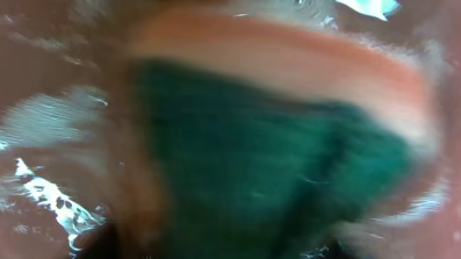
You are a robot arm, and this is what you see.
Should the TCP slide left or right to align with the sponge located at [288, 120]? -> That's right.
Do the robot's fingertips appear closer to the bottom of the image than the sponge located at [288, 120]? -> Yes.
